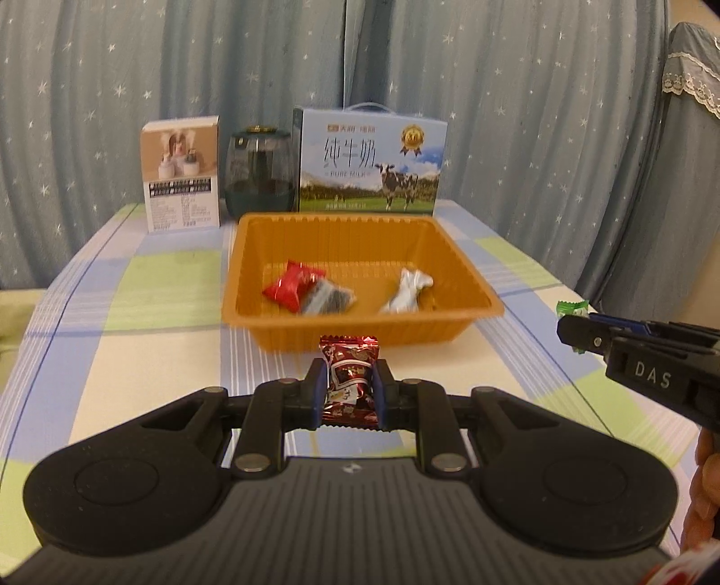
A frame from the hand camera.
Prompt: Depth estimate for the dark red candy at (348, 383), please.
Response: ~14.2 cm

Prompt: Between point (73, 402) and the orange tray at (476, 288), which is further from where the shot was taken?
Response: The orange tray at (476, 288)

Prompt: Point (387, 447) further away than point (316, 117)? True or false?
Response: False

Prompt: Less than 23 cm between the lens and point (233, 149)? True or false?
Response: False

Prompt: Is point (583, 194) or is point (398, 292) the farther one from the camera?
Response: Point (583, 194)

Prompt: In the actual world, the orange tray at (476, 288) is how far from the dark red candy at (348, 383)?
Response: ~25.8 cm

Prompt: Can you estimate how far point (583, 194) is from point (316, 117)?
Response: ~101.3 cm

